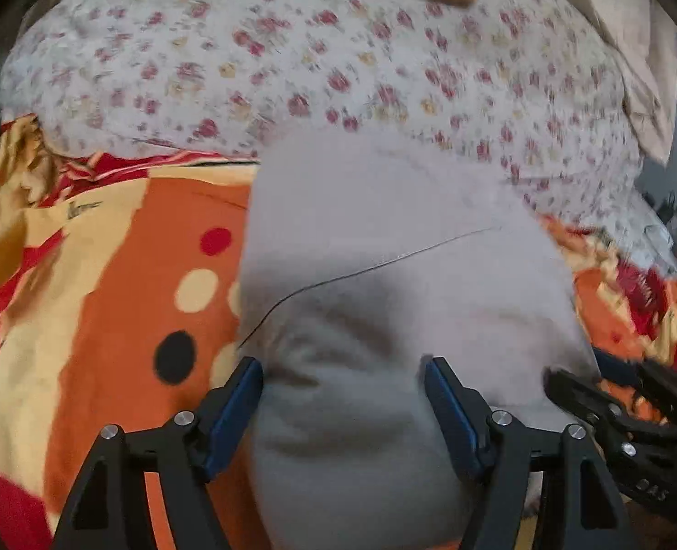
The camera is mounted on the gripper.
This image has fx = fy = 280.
distance the orange blanket near [115, 265] to the grey garment near [390, 265]:
19.5 cm
sensor-to-grey garment near [390, 265] distance:
13.9 cm
distance from camera to the spot at pixel [209, 325]:
15.0 cm
the orange blanket near [115, 265] depth:
16.4 cm
